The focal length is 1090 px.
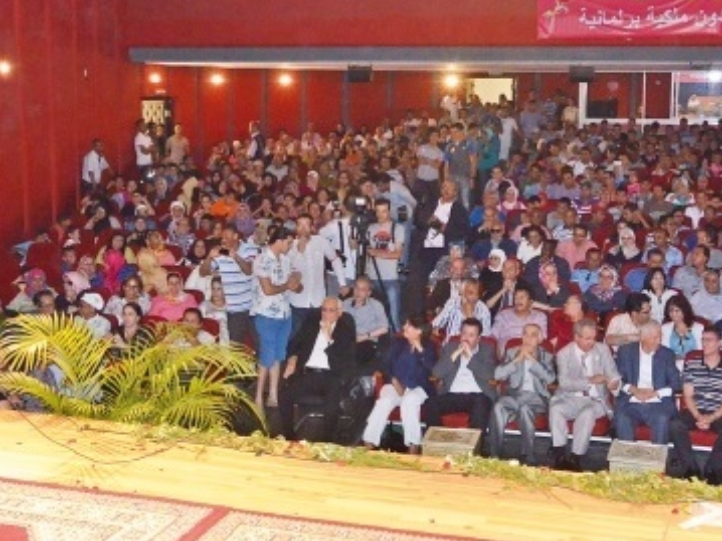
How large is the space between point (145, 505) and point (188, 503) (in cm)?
18

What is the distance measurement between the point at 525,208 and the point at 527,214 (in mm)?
531

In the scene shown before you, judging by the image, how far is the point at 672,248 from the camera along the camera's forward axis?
29.4ft

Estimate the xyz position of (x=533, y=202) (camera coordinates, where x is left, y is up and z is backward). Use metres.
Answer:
(-1.73, 0.68, -10.85)

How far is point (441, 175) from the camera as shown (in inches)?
485

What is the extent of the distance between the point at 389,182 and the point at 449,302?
10.4 feet

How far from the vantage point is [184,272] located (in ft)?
31.0

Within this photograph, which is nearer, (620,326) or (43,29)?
(620,326)

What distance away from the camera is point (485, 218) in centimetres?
1001

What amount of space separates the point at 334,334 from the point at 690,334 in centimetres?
245

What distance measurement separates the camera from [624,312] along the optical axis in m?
7.84

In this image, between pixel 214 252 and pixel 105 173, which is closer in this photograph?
pixel 214 252

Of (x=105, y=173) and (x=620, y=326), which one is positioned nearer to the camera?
(x=620, y=326)

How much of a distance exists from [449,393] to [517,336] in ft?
2.38

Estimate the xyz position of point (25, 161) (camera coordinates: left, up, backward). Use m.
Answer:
(3.68, 1.19, -12.07)

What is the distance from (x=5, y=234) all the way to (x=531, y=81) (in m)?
10.4

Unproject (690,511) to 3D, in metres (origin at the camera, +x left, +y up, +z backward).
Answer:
(-1.42, -1.04, -4.68)

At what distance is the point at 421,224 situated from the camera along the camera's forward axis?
1100 centimetres

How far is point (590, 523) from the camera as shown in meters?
4.58

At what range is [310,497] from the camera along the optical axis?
487 cm

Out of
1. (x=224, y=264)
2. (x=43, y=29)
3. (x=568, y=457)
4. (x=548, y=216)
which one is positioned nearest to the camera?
(x=568, y=457)

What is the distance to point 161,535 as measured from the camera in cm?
448

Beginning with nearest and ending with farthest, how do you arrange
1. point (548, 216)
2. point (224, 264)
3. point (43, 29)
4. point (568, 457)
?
point (568, 457), point (224, 264), point (548, 216), point (43, 29)
